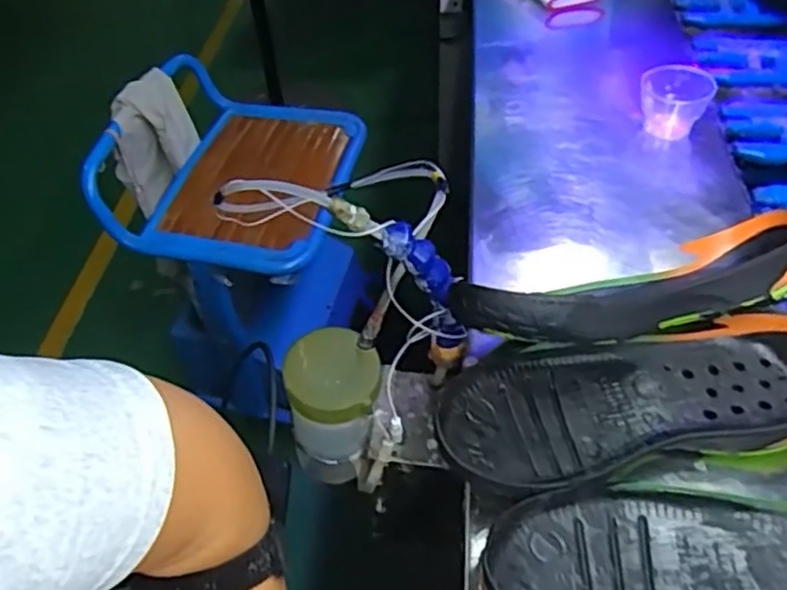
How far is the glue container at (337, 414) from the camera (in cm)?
56.0
